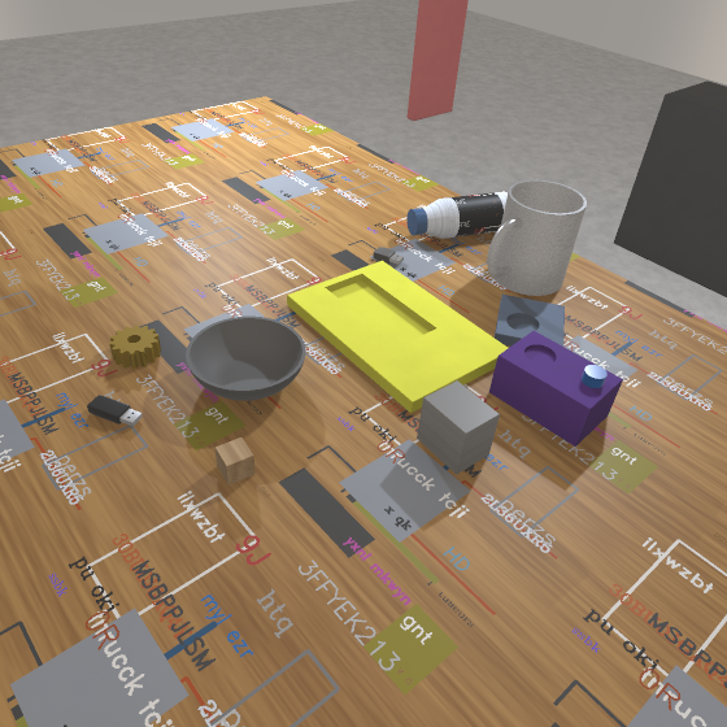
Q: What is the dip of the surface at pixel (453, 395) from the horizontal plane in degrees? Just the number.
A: 0
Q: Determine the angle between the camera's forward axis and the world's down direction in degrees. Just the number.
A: 50
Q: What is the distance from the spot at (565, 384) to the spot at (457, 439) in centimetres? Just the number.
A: 10.7
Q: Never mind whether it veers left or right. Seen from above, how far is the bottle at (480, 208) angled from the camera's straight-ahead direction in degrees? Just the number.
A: 67
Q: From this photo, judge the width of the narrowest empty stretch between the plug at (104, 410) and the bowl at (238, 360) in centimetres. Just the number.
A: 4.9
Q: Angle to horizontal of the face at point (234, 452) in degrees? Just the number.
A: 0
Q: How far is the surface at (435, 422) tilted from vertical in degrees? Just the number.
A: 0
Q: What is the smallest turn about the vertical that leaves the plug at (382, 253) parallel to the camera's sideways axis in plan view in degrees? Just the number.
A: 28
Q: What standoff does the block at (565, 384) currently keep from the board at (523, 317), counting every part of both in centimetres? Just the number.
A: 2.7
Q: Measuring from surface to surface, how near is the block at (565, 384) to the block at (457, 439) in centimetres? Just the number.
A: 5.4
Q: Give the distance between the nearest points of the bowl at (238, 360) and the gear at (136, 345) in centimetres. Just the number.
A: 3.8
